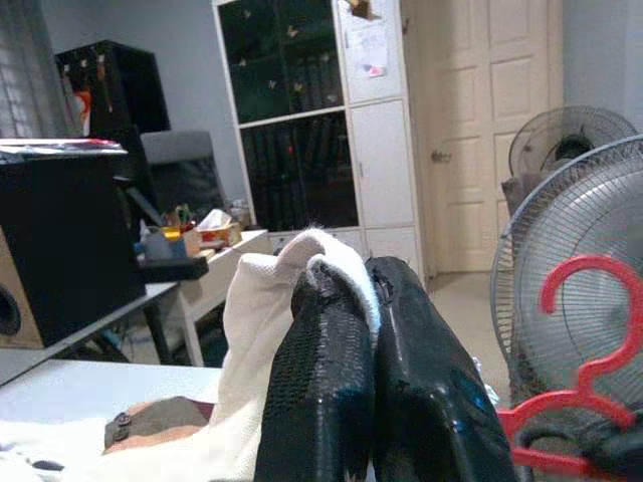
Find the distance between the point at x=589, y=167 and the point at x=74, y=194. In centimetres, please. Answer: Around 95cm, point to point.
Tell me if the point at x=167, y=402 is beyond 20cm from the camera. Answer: yes
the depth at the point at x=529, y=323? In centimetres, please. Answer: 60cm.
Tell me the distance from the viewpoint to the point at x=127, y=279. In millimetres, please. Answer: It's about 945mm away.
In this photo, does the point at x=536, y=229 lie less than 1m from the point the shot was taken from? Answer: yes
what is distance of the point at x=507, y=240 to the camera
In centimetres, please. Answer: 67cm or so.
